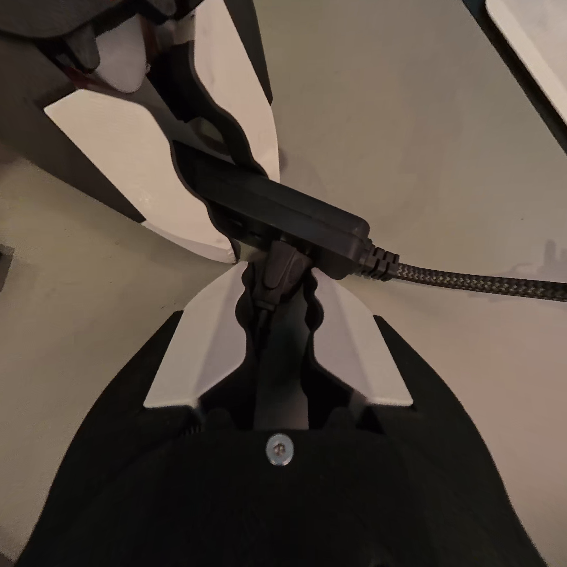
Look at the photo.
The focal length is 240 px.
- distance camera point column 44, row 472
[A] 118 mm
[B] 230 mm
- A
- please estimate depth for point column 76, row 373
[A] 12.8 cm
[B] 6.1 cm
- A
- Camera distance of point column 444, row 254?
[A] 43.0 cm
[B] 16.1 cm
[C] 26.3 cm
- B
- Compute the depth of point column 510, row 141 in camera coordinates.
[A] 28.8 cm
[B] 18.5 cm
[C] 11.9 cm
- B
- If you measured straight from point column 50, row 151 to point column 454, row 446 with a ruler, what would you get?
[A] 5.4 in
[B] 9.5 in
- A
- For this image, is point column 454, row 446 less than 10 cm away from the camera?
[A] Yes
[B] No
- A
